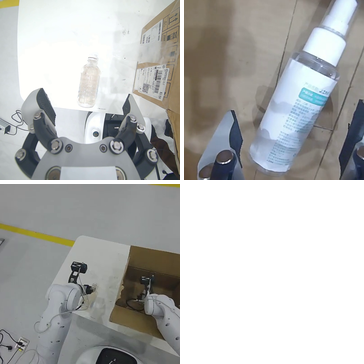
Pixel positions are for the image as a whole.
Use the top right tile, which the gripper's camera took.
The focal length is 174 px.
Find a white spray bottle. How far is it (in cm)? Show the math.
Pixel: (303, 102)
Endpoints: (284, 67), (331, 93)
Apparent span = sqrt((331 - 284)^2 + (93 - 67)^2) = 54 px
Physical span ≈ 3.6 cm
Distance = focal length * physical span / apparent span = 174 * 3.6 / 54 = 11.6 cm
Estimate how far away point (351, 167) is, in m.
0.08
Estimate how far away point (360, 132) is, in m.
0.09
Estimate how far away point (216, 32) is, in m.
0.14
